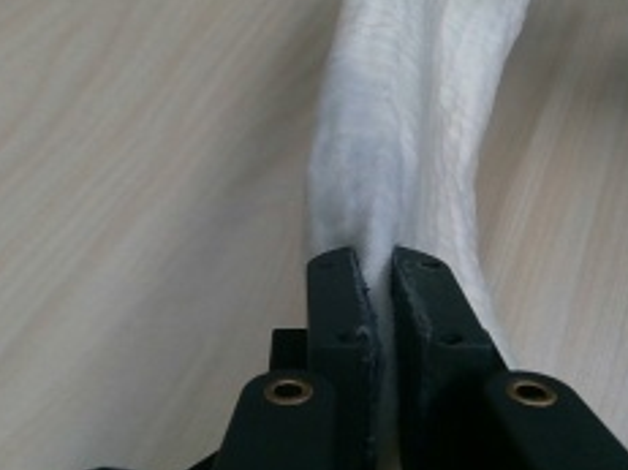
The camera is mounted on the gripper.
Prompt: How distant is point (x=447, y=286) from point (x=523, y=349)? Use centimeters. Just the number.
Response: 15.6

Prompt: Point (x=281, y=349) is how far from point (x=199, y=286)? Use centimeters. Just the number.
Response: 14.3

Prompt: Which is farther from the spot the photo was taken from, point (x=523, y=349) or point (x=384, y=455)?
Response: point (x=523, y=349)

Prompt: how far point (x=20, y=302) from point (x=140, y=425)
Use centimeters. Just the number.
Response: 6.6

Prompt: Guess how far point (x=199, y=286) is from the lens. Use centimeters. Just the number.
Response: 22.9

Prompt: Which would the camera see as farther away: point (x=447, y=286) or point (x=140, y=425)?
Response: point (x=140, y=425)

